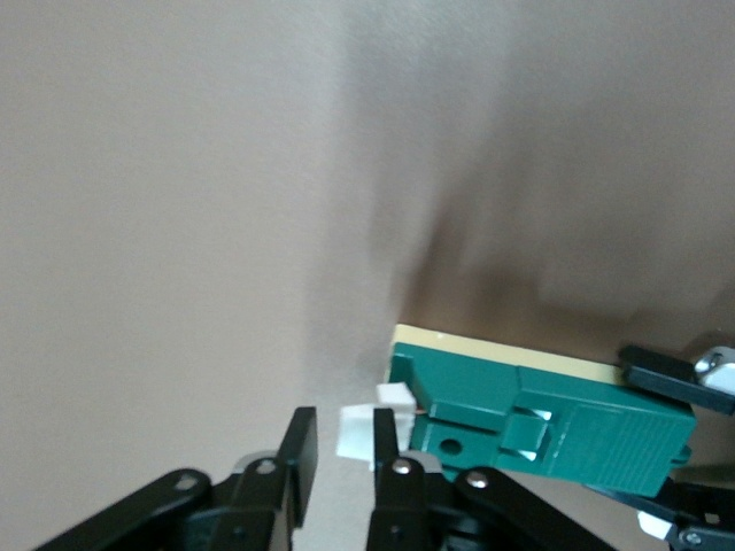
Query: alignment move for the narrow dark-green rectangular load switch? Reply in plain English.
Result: Move 0.064 meters to the right and 0.010 meters up to align with the narrow dark-green rectangular load switch.
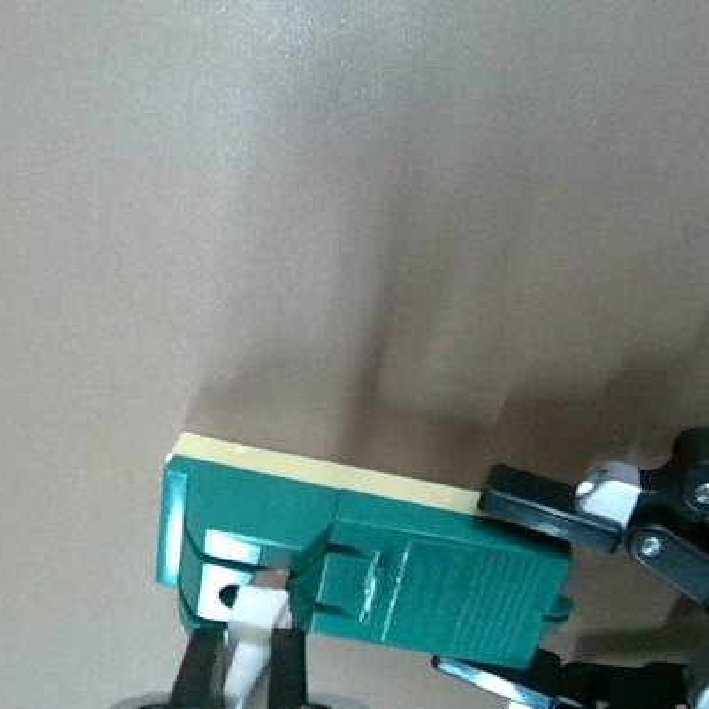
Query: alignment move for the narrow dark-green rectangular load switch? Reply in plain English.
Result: Move 0.040 meters to the right and 0.019 meters up to align with the narrow dark-green rectangular load switch.
